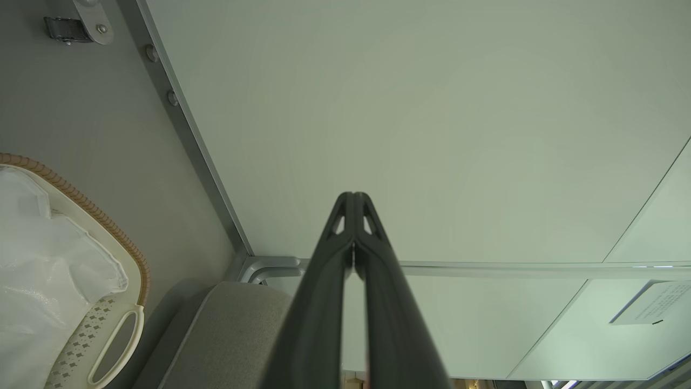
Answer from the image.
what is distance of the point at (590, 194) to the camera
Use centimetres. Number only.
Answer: 61.7
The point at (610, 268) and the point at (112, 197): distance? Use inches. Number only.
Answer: 49.1
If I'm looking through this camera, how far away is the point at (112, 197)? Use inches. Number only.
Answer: 19.3
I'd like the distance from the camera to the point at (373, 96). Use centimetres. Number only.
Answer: 54.4
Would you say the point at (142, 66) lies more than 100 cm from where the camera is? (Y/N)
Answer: N
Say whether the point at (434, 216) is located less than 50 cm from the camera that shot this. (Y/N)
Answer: N
